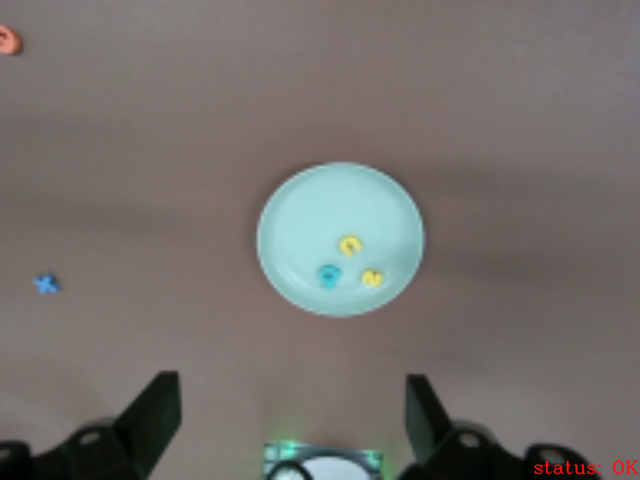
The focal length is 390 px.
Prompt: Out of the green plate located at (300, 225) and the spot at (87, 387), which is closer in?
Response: the green plate located at (300, 225)

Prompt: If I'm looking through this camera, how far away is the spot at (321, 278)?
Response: 496 mm

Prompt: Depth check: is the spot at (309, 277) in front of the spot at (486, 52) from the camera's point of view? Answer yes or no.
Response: no

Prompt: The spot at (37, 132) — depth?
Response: 443 mm

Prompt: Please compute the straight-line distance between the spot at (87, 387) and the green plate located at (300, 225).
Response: 444 mm

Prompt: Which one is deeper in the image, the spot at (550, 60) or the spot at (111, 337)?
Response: the spot at (111, 337)

